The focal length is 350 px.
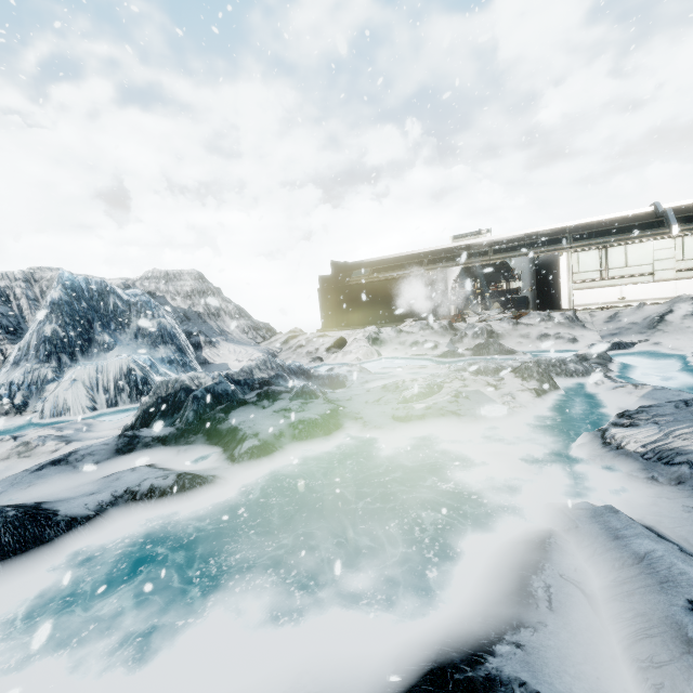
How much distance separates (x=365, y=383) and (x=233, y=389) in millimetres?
3739

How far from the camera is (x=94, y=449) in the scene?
19.5 feet

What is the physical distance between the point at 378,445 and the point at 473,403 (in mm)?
2218

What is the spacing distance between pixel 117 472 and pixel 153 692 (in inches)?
142

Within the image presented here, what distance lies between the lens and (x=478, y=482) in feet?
13.9

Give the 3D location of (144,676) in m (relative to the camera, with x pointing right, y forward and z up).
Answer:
(-1.38, 2.37, -2.25)

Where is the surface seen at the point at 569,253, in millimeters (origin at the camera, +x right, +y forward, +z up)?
(10516, 16375, 4375)

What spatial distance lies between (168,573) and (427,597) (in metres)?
2.50

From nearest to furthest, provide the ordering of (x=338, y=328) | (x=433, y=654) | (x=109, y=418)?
(x=433, y=654) < (x=109, y=418) < (x=338, y=328)

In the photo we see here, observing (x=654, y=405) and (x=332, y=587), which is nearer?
(x=332, y=587)

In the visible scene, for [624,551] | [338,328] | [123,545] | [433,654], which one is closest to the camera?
[433,654]

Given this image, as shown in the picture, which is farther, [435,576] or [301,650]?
[435,576]

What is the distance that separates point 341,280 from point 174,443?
18124 mm

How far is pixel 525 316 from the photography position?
49.4 feet

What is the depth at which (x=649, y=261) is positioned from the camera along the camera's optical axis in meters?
14.9

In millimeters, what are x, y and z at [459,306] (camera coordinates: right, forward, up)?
(8853, 27109, 3092)

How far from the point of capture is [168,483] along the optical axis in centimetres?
442

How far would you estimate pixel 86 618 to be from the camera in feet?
9.73

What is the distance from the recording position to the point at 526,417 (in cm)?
603

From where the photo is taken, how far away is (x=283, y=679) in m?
2.18

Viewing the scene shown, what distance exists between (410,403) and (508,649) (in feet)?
16.4

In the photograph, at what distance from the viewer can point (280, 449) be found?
5.46m

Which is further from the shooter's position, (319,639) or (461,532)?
(461,532)
